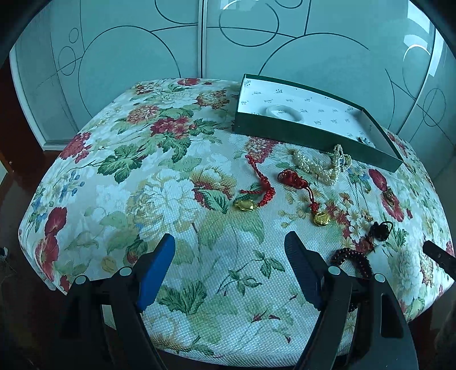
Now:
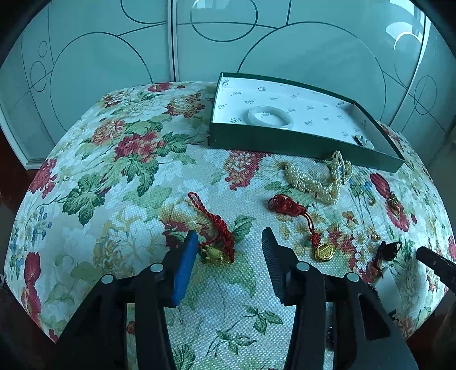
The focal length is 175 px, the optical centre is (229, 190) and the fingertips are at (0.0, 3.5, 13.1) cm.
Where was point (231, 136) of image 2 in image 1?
[251, 125]
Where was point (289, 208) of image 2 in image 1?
[294, 181]
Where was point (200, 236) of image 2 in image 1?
[222, 194]
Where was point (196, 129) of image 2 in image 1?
[222, 118]
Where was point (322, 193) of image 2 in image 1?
[322, 175]
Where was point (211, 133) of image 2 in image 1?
[235, 121]
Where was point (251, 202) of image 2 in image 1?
[264, 174]
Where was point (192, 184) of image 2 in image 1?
[218, 157]
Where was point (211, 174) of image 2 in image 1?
[234, 152]
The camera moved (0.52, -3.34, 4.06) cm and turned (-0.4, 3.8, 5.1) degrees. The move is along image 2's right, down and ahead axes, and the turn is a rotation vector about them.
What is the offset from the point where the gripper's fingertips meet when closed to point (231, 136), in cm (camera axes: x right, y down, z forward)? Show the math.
In image 1: (251, 125)
Lens distortion: too large to triangulate
Estimated depth ≈ 18.2 cm
Right of the camera ≈ 0.1 cm
Down from the camera ≈ -5.9 cm
From the fingertips = (right, down, depth) - fingertips = (0.1, -5.9, 18.2) - (0.0, 3.5, 13.1) = (0.1, -9.4, 5.1) cm
Would closing now pinch that exact spot? no
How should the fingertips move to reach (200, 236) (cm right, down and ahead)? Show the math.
In image 1: (222, 194)
Lens distortion: small
Corrected for the turn = (222, 194) rotated by (0.4, -3.8, -5.1) degrees = (211, 194)
Parallax in y = 194 - 236 = -42 px
Pixels from centre = 194 - 190 = 4 px
Depth = (focal length · move down - pixels from centre · move ahead) / parallax = (175 · (-3.34) - 4 · 4.06) / (-42) = (-584.5 - 16.24) / (-42) = -600.74 / (-42) = 14.3 cm
Right of the camera ≈ -2.5 cm
Down from the camera ≈ 3.9 cm
From the fingertips = (right, down, depth) - fingertips = (-2.5, 3.9, 14.3) - (0.0, 3.5, 13.1) = (-2.5, 0.4, 1.2) cm
Would closing now pinch that exact spot? maybe
